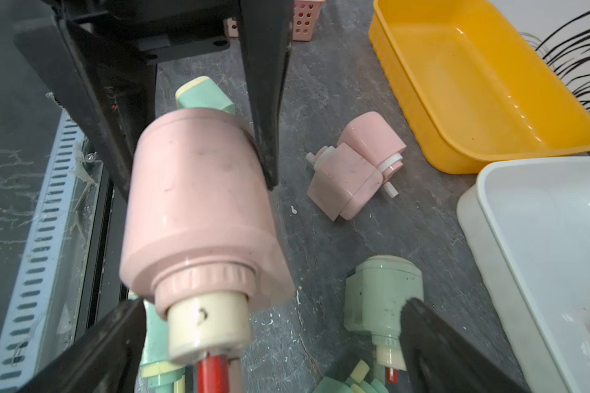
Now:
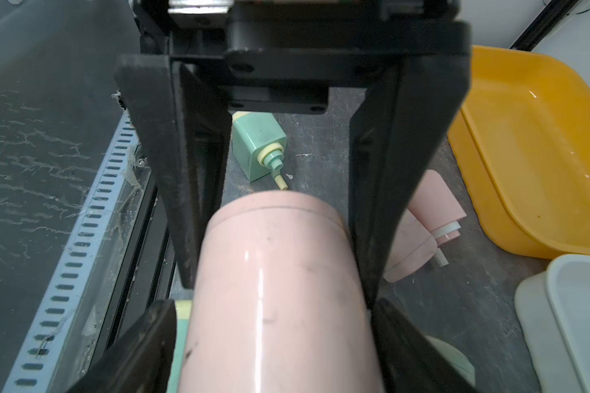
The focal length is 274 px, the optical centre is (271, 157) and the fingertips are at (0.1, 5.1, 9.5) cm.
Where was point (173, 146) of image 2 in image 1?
[82, 92]
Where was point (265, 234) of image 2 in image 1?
[168, 140]
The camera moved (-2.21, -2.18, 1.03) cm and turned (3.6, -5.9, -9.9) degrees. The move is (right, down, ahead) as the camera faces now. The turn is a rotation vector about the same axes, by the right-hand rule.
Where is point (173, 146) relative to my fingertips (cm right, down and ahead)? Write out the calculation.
In image 1: (82, 92)
Lens distortion: small
With the camera's turn undone = (82, 92) rotated by (-3.6, 5.9, 9.9) degrees = (135, 86)
Parallax in y = 86 - 146 = -60 px
Pixels from centre = 86 - 157 = -71 px
Depth = (focal length × move down - pixels from centre × move ahead) / parallax = (274 × (-2.18) - (-71) × 1.03) / (-60) = (-597.32 - (-73.13)) / (-60) = -524.19 / (-60) = 8.7 cm
Right of the camera = (x - centre x) × depth / focal length = (173 - 271) × 8.7 / 274 = -3.1 cm
Down from the camera = (y - centre y) × depth / focal length = (146 - 157) × 8.7 / 274 = -0.3 cm
Offset = (right, down, depth) - fingertips = (-3.1, -0.3, 8.7) - (0.1, 5.1, 9.5) = (-3.2, -5.4, -0.8) cm
Would closing now pinch that exact spot? no
